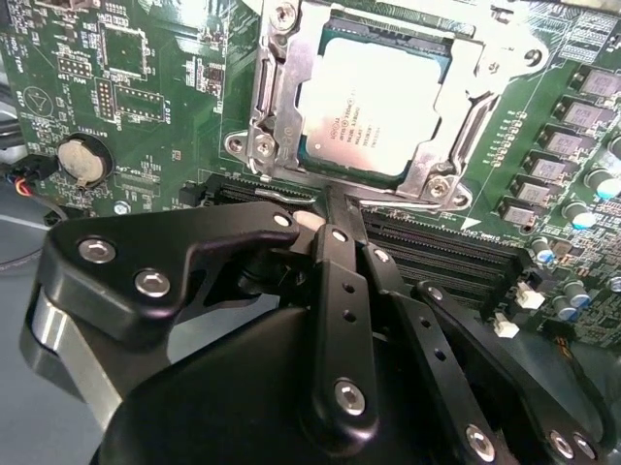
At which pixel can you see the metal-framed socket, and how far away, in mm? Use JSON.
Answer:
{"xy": [268, 112], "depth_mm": 143}

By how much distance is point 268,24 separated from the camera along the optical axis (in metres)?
0.126

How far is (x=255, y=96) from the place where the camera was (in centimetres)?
14.0

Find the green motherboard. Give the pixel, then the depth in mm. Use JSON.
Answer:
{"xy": [146, 87], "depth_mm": 150}

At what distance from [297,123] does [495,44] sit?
0.070m

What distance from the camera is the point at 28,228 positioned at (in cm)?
18.9

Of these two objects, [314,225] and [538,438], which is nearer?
[538,438]

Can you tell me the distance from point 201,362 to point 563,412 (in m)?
0.082

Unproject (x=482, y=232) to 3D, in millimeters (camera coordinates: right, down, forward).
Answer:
(76, 1, 166)

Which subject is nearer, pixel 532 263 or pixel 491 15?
pixel 491 15

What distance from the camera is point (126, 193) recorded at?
0.593 feet

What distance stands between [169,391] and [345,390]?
0.028 m

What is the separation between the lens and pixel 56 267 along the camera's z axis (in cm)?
6.5

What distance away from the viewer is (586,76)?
122 mm

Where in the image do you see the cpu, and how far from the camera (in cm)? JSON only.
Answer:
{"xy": [374, 106], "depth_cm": 13.4}

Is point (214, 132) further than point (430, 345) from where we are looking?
Yes

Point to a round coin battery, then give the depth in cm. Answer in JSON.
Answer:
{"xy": [81, 160], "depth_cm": 16.6}

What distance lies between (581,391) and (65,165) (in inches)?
9.94

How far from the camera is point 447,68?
12.5 cm

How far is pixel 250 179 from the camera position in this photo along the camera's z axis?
0.167m

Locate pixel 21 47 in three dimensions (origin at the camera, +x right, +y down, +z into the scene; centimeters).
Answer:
(-11.1, -7.1, 14.7)
